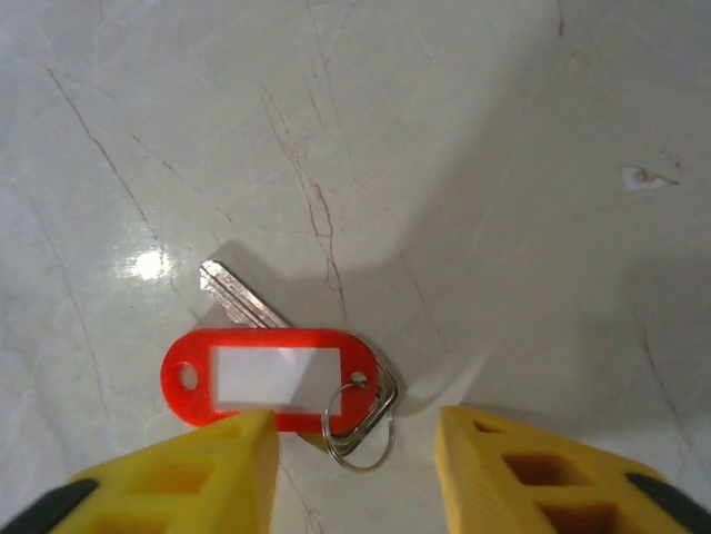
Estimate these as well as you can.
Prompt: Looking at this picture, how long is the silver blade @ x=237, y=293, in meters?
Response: I'd say 0.021 m.

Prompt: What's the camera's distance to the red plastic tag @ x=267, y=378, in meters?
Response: Maybe 0.099 m.

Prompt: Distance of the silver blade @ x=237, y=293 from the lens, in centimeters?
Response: It's roughly 10.1 cm from the lens.

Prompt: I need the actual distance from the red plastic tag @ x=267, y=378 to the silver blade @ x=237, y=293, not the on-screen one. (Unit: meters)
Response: Around 0.021 m, point to point.

